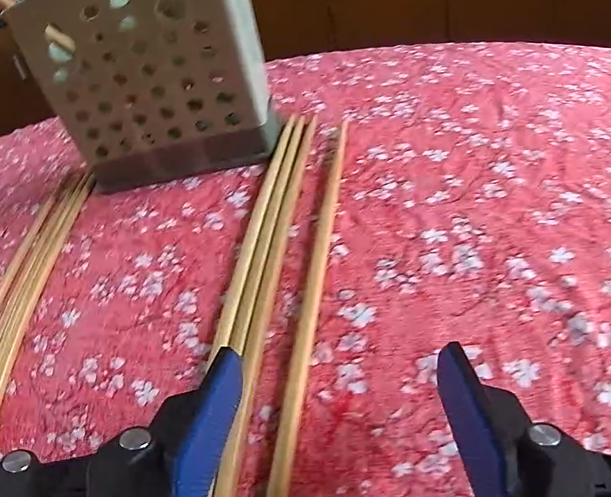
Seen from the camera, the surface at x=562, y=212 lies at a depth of 18.3 centimeters.
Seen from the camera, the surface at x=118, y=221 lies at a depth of 24.7 centimeters.
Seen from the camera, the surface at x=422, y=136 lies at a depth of 24.4 centimeters.
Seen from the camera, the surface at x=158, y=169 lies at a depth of 26.0 centimeters.
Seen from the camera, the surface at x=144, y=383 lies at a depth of 16.7 centimeters.
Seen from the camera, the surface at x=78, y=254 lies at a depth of 23.5 centimeters.
